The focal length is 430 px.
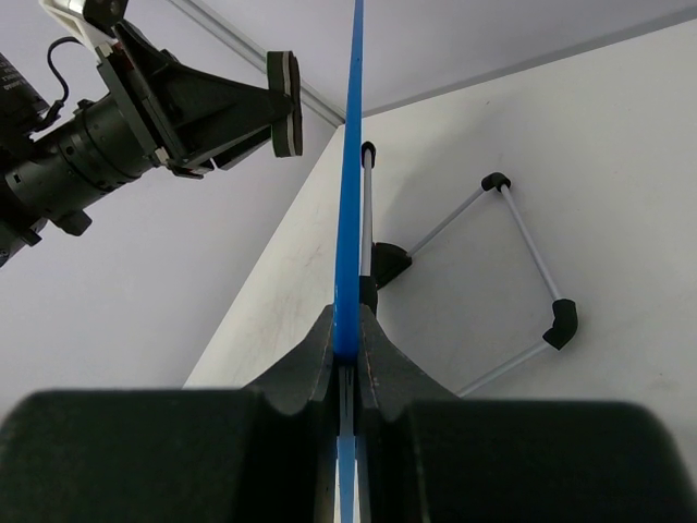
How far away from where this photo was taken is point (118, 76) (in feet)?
0.911

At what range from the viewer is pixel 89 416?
1.29 inches

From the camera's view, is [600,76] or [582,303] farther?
[600,76]

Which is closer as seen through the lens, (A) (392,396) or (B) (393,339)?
(A) (392,396)

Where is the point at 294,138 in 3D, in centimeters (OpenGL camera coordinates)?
(-4.0, 9.3, -30.8)

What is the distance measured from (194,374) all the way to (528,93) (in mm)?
721

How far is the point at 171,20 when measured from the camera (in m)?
0.733

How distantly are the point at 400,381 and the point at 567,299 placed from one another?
0.178 m

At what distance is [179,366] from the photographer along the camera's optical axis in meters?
0.862

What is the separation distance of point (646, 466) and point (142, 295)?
886mm

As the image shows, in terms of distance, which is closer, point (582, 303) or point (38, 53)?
point (582, 303)

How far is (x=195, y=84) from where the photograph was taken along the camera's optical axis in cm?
29.0

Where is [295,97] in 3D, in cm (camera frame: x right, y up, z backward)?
(-3.9, 12.1, -30.3)

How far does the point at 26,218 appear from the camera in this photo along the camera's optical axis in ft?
1.027

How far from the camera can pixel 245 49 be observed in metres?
0.767

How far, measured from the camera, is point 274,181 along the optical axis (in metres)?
0.857

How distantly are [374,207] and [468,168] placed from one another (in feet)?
0.490

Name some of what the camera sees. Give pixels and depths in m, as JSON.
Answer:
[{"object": "eraser", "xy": [286, 133], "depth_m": 0.304}]
